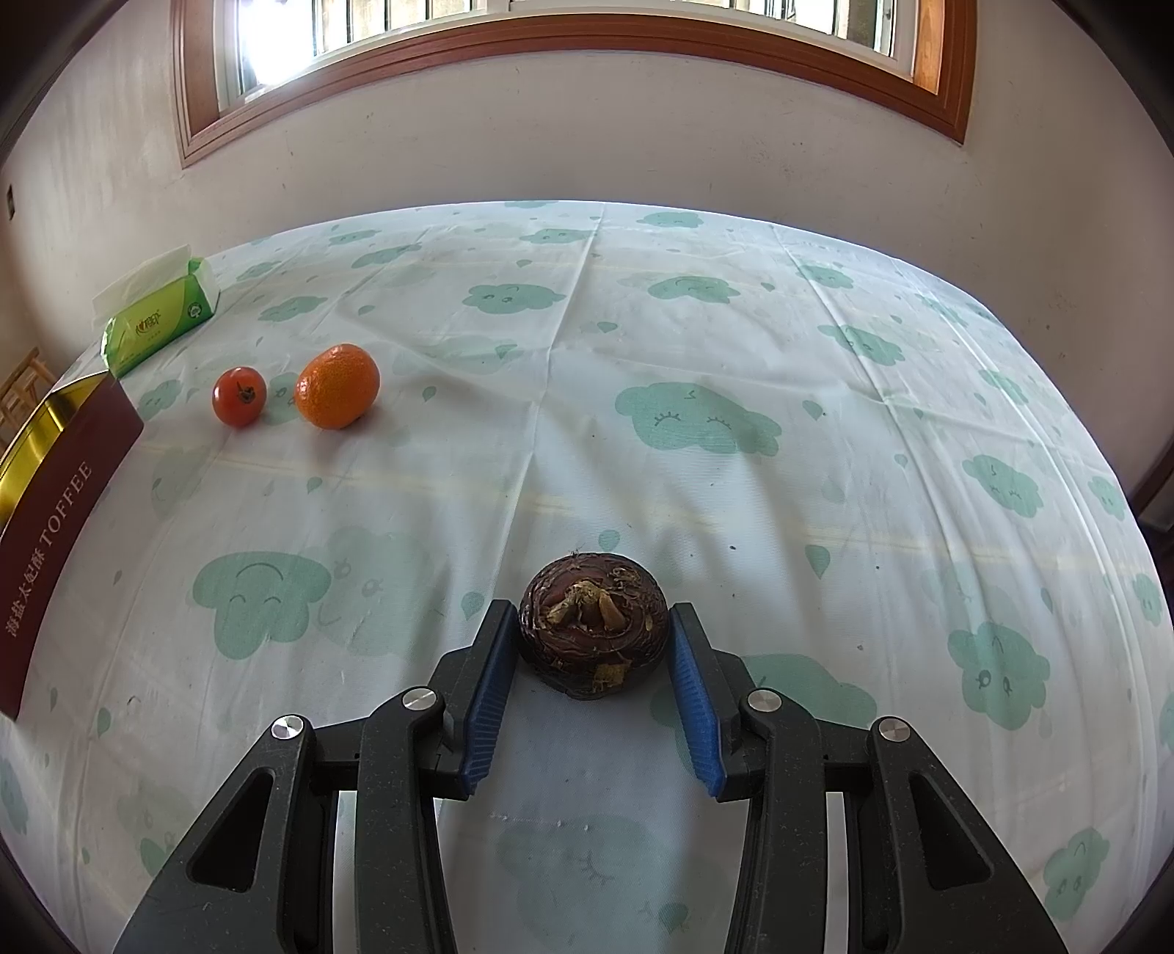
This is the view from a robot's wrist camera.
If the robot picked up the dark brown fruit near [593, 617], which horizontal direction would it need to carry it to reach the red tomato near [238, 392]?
Left.
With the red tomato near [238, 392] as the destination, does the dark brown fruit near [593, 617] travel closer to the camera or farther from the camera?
Farther.
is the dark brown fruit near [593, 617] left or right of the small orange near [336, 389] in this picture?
Right.
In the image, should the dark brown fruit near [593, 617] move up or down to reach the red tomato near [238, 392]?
Up.
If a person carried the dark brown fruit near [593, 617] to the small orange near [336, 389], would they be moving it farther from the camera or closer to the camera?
Farther.
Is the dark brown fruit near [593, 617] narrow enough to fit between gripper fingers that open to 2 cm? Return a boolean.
False
